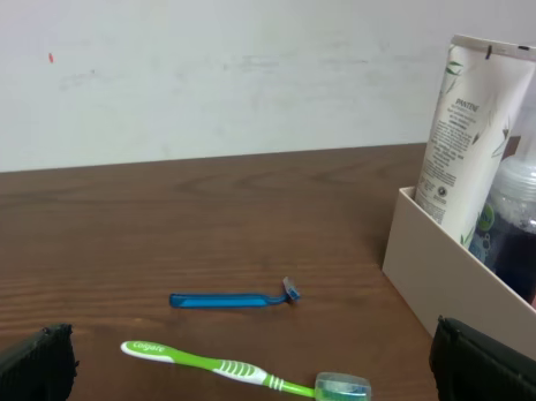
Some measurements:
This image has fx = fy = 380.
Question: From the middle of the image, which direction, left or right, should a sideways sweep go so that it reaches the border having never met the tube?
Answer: left

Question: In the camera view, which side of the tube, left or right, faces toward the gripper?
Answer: left

